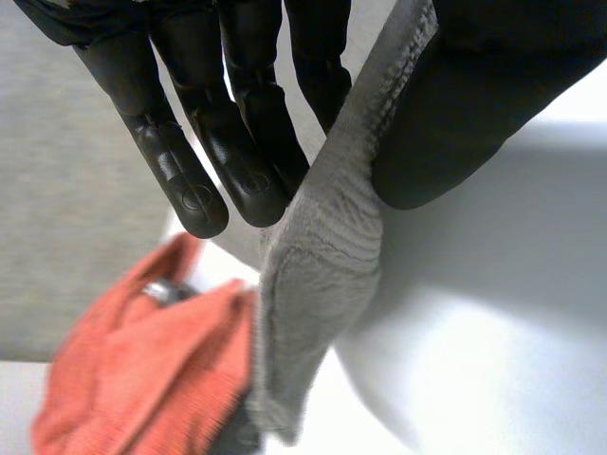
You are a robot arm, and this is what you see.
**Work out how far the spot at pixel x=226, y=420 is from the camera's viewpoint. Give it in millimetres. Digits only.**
274

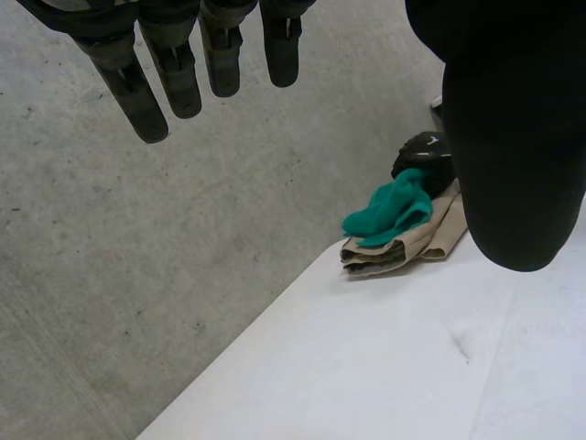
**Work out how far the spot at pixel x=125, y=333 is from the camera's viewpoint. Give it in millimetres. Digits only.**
637

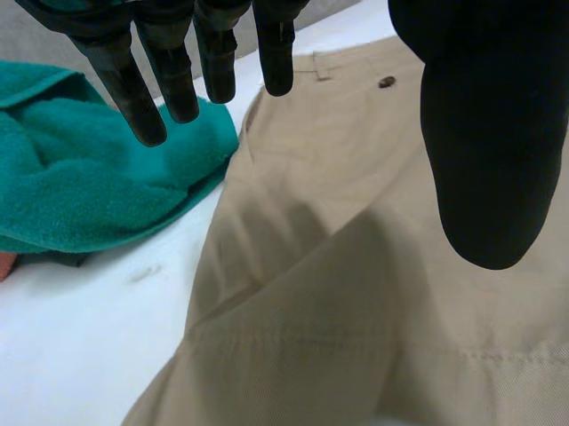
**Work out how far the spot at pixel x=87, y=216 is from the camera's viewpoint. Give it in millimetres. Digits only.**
258

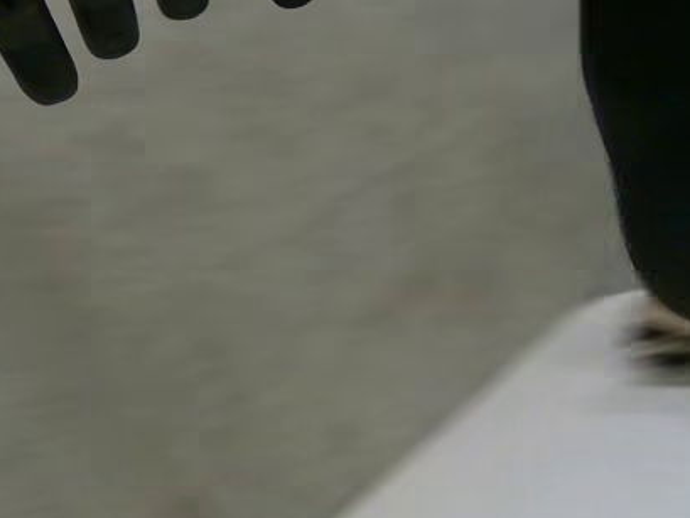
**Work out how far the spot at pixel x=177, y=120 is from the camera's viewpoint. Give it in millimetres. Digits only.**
700

